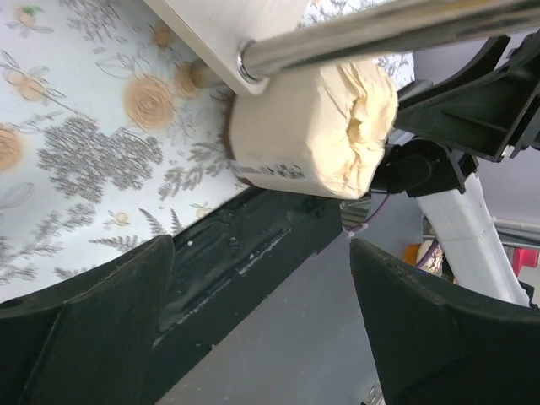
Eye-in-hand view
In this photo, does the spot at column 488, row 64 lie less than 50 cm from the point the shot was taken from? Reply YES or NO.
YES.
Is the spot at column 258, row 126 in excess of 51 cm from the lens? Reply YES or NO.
NO.
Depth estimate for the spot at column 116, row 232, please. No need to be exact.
25 cm.
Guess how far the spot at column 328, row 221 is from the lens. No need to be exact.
45 cm.
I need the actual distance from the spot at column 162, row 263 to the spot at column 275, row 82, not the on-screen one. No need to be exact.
17 cm.
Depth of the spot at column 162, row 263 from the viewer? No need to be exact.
14 cm.
